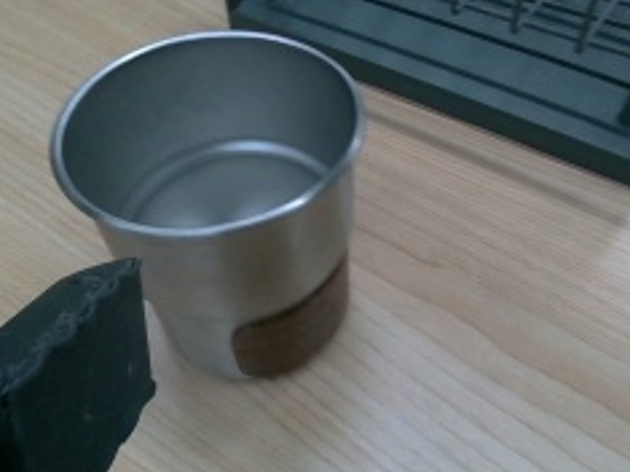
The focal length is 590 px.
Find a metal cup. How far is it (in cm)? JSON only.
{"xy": [207, 135], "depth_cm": 19.4}
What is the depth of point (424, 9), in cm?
28.6
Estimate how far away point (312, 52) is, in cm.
16.3
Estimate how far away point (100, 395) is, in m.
0.08
